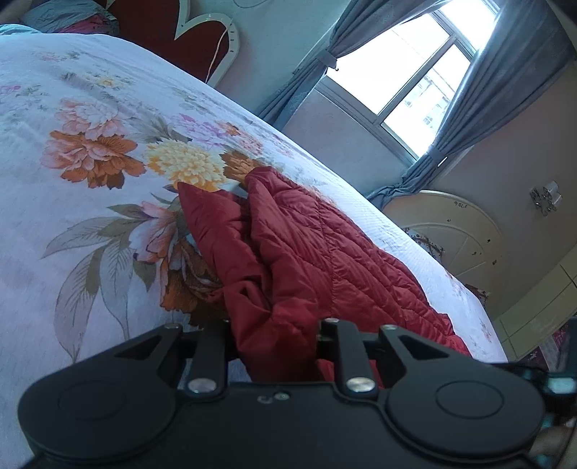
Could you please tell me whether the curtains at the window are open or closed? Open
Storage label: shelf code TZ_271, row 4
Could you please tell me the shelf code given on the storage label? TZ_271
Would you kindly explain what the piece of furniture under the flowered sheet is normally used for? It is a bed, normally used for sleeping or resting on.
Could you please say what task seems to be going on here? Handling or folding red fabric
From where this photo was taken, how far away is the round cream panel at (x=465, y=238)? No need to be exact. Tell me briefly. Roughly 177 centimeters from the viewpoint.
